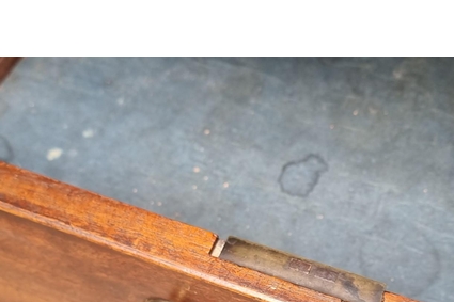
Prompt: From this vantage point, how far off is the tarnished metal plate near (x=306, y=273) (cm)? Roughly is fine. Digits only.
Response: 38

